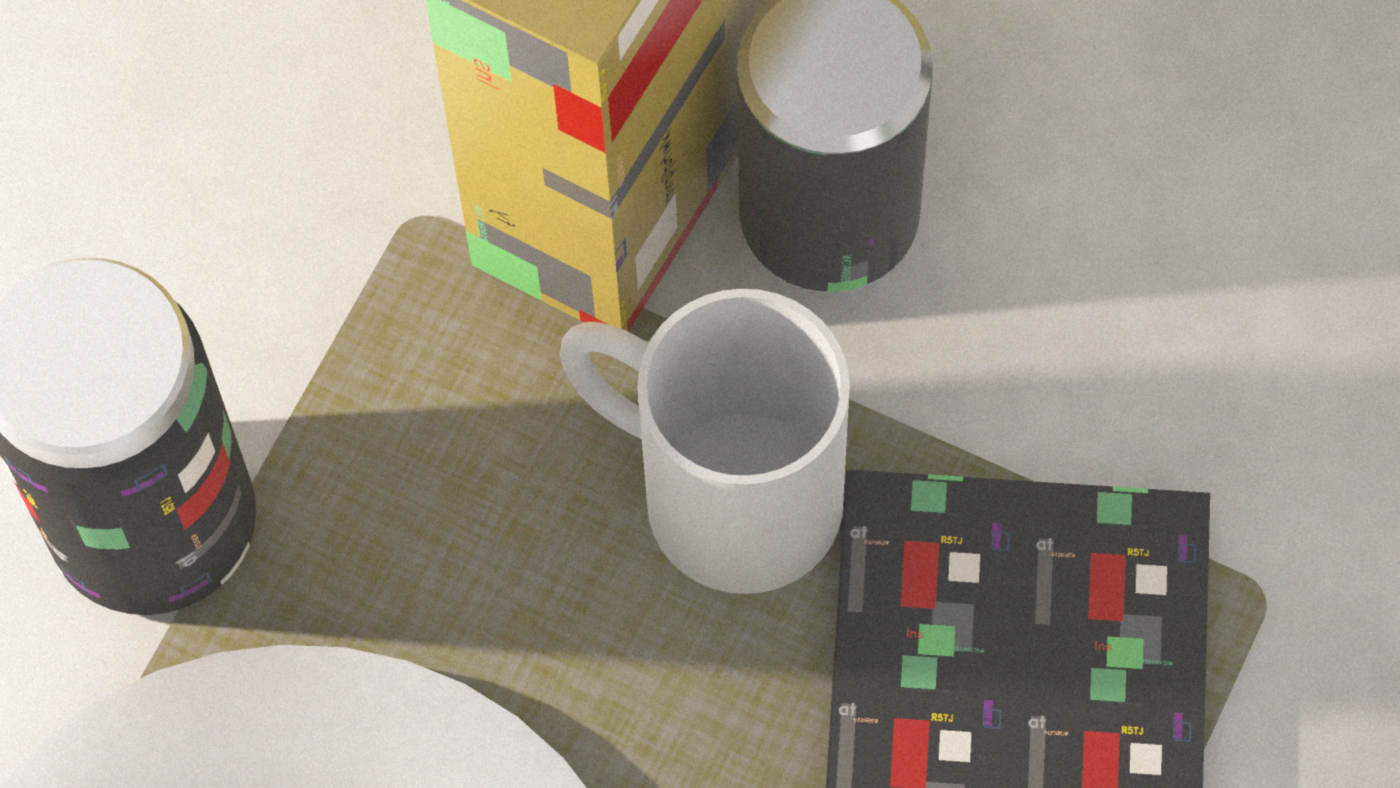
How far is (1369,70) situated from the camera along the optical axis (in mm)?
1382

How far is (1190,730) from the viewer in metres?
1.273

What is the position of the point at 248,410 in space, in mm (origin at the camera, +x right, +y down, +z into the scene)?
(-162, 6, 1336)

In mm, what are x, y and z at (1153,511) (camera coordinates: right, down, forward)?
(159, 41, 1304)

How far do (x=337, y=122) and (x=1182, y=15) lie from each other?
318 millimetres

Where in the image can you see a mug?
[731, 418]

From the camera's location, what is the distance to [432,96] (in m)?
1.384

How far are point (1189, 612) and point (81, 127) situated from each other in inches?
17.55

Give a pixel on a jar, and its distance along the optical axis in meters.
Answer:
(120, 437), 1.168 meters

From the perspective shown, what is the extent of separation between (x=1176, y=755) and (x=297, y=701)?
0.991 feet

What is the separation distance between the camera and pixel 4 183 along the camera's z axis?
1373 millimetres

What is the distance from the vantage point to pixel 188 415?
1.190m

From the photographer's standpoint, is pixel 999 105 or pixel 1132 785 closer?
pixel 1132 785

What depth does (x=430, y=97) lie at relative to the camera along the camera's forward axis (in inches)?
54.48

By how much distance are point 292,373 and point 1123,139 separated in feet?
1.040

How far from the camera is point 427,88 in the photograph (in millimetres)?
1385

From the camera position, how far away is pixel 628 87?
3.899ft

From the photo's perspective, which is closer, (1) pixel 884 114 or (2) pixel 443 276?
(1) pixel 884 114
